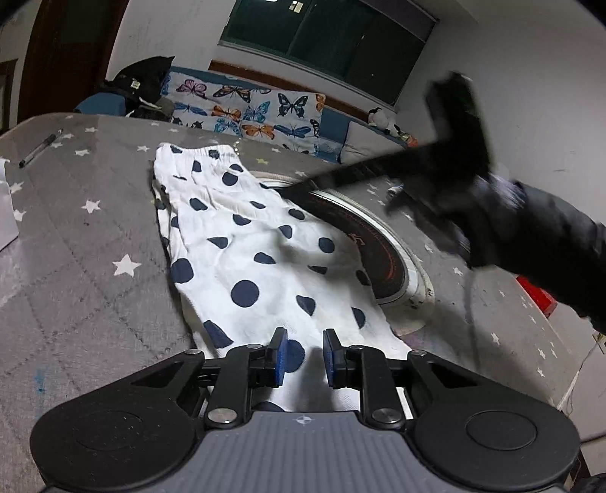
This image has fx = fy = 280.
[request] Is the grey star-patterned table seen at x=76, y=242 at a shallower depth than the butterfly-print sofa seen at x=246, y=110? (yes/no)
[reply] Yes
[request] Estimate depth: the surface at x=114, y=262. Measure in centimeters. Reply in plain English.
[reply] From the viewpoint of this photo, the surface at x=114, y=262 is 18.7 centimeters away.
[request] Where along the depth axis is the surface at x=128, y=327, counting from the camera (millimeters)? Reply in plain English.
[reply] Measured from the camera, the surface at x=128, y=327 is 155 millimeters away.
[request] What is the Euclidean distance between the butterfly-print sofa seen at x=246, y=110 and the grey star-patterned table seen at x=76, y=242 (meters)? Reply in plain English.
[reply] The distance separating the butterfly-print sofa seen at x=246, y=110 and the grey star-patterned table seen at x=76, y=242 is roughly 1.908 meters.
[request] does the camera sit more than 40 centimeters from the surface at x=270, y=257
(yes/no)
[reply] No
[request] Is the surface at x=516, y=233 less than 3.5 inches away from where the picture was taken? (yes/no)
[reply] No
